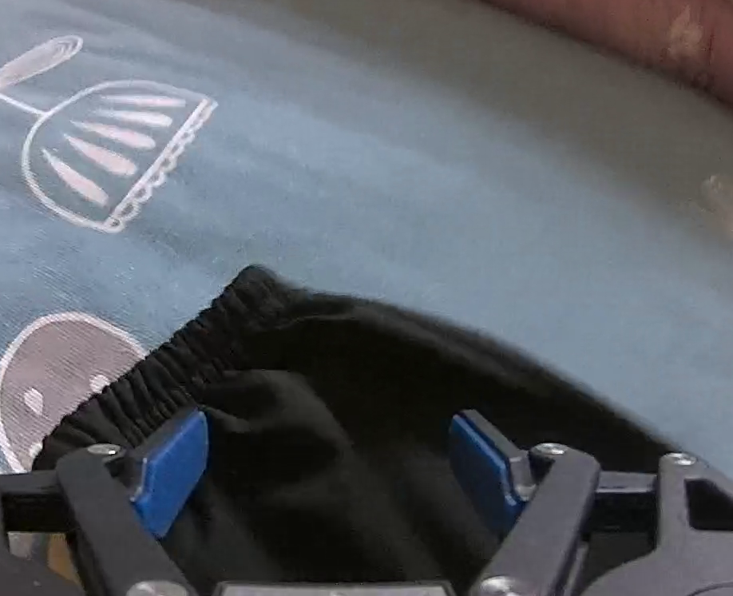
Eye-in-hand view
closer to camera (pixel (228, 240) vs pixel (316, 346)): pixel (316, 346)
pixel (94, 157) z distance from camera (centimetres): 23
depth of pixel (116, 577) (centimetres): 6
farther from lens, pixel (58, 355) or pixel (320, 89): pixel (320, 89)
